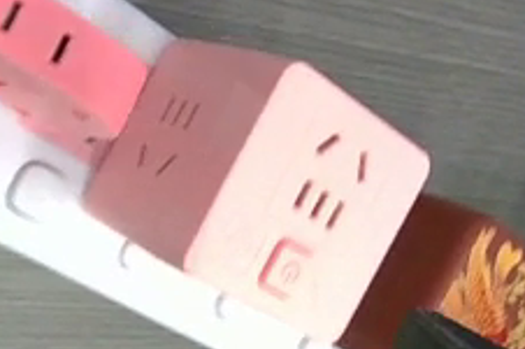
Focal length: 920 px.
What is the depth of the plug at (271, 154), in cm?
22.3
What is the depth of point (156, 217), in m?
0.231
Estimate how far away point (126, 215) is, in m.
0.244
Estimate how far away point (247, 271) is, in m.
0.226
